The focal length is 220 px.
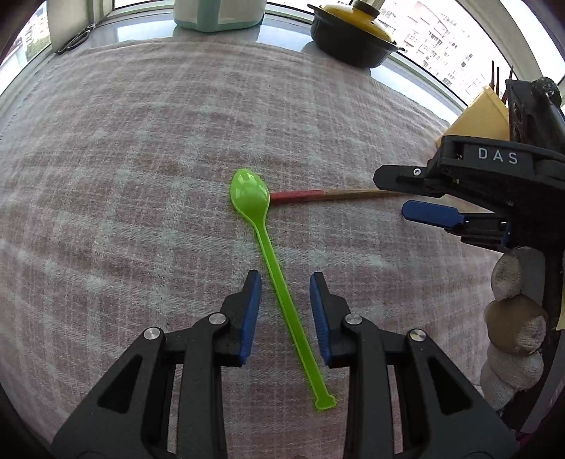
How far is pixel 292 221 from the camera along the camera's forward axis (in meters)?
0.146

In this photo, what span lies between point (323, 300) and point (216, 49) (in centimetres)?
30.3

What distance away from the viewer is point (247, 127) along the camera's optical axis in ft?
0.546

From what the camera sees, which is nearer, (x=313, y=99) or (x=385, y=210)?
(x=385, y=210)

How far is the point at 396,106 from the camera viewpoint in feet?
0.868

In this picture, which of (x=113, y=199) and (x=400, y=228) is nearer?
(x=113, y=199)

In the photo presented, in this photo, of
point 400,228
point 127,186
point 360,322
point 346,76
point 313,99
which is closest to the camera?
point 360,322

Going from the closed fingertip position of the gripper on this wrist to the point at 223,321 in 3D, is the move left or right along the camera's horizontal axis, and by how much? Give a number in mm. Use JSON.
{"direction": "left", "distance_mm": 23}

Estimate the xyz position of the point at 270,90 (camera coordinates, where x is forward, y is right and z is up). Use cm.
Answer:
(19.3, -1.4, 13.5)

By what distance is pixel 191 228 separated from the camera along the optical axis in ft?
0.413

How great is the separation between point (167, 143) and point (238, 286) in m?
0.118

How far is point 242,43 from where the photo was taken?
22.8cm

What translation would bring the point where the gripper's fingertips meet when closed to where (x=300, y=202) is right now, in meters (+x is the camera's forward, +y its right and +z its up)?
(0.023, 0.012, 0.049)

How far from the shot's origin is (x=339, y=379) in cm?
11.3

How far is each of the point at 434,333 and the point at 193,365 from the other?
19.9 cm

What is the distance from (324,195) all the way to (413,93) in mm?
399

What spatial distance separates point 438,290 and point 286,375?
0.159 m

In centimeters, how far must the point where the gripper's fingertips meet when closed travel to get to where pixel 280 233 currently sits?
3.0

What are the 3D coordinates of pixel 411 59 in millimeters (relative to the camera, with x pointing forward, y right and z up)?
(410, 368, 471)

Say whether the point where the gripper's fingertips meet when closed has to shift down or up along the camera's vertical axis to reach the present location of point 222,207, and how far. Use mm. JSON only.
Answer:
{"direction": "up", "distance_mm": 44}

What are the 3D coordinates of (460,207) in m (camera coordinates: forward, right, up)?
(0.226, 0.244, 0.022)

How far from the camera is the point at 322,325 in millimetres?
80

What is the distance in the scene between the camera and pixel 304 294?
0.427 ft

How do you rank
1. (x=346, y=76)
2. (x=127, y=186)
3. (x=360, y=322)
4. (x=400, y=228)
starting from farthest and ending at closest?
1. (x=346, y=76)
2. (x=400, y=228)
3. (x=127, y=186)
4. (x=360, y=322)

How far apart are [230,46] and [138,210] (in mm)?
253

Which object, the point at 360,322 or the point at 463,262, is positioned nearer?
the point at 360,322

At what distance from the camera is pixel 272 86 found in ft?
0.648
